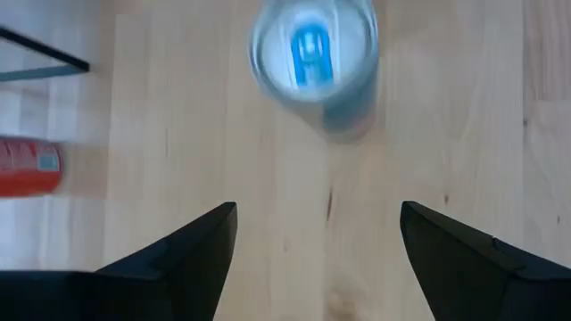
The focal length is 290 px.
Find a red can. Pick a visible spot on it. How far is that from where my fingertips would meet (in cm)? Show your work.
Where the fingertips would meet: pixel (314, 214), depth ≈ 11.0 cm
Red can: pixel (30, 156), depth ≈ 28.6 cm
Forward = object depth - fingertip depth = 28.6 - 11.0 = 17.6 cm
Right of the fingertips ≈ -26.7 cm
Down from the fingertips ≈ -2.6 cm
Total distance = √(forward² + right² + down²) = √(17.6² + (-26.7)² + (-2.6)²) = 32.1 cm
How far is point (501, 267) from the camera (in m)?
0.06
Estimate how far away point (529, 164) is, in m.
0.20
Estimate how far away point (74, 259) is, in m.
0.31
